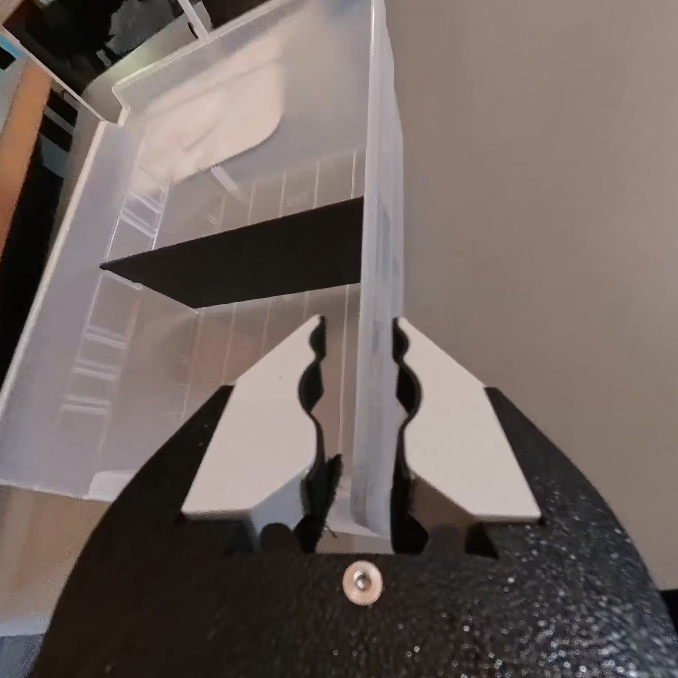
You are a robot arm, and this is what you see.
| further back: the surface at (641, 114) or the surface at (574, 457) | the surface at (641, 114) |
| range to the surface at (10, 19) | 53.8 centimeters |
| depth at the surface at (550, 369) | 17.1 centimeters |
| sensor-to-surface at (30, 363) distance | 19.5 centimeters |
